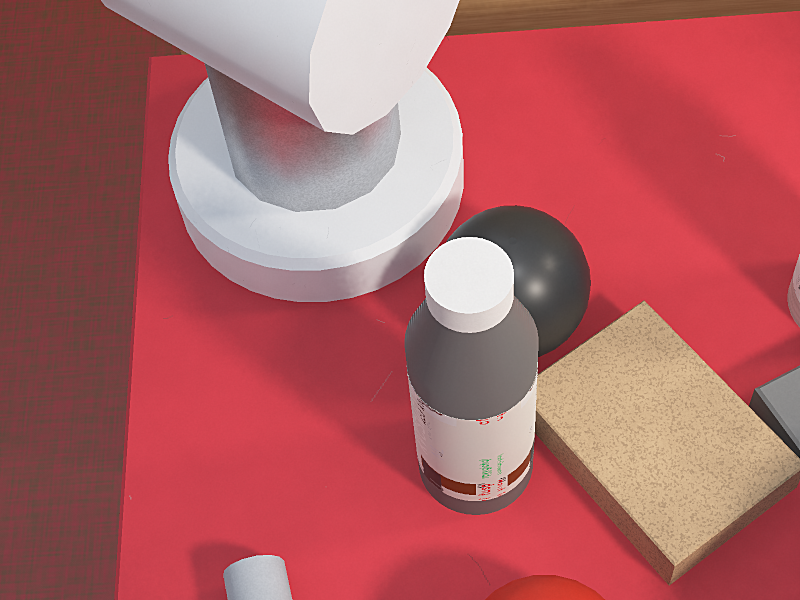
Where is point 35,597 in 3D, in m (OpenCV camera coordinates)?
(-0.364, 0.297, 1.439)

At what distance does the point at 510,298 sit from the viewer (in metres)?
0.48

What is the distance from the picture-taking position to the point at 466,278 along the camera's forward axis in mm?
480

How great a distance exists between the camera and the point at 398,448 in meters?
0.62

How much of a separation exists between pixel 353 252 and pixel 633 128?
0.530 ft

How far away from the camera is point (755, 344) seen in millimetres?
631

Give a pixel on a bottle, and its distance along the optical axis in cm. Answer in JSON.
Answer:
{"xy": [472, 379], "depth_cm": 50.1}

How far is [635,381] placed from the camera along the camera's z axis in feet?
1.96

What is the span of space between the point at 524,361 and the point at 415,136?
0.592 feet

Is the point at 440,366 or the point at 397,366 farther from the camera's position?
the point at 397,366

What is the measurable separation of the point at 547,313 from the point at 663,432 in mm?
68

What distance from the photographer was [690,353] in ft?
1.98

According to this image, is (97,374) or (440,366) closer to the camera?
(440,366)

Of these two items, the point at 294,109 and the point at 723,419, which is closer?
the point at 294,109

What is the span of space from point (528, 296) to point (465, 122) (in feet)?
0.49

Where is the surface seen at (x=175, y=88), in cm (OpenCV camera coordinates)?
(-11.3, -10.6, 72.5)

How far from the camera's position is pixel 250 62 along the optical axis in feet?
1.72

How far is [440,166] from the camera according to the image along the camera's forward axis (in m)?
0.65
